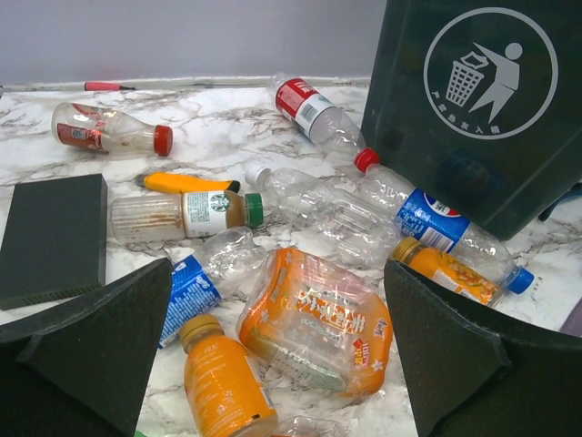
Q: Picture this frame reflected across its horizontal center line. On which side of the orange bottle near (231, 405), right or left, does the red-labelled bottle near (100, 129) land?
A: Left
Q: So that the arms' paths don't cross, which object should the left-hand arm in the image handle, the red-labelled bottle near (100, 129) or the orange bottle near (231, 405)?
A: The red-labelled bottle
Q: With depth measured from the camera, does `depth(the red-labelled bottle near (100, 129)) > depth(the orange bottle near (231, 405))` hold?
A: Yes
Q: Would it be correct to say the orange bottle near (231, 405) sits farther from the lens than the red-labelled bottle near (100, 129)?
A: No
